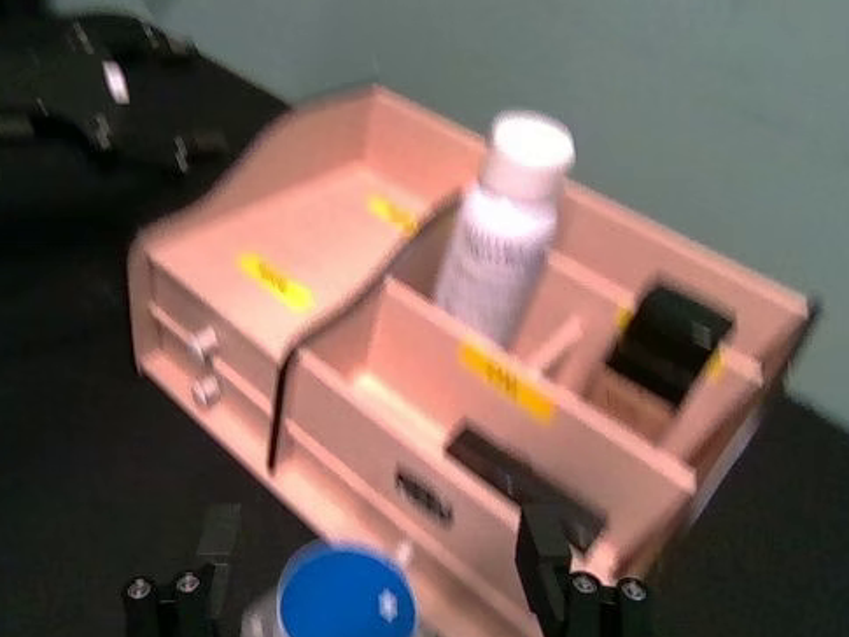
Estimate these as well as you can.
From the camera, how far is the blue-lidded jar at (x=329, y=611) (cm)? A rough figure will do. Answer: 26 centimetres
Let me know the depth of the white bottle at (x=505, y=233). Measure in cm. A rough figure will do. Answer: 29 centimetres
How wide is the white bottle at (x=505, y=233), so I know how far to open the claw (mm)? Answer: 42 millimetres
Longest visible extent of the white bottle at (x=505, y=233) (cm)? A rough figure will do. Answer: 10 centimetres
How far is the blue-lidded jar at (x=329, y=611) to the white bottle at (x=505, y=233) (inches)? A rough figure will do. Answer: 7 inches
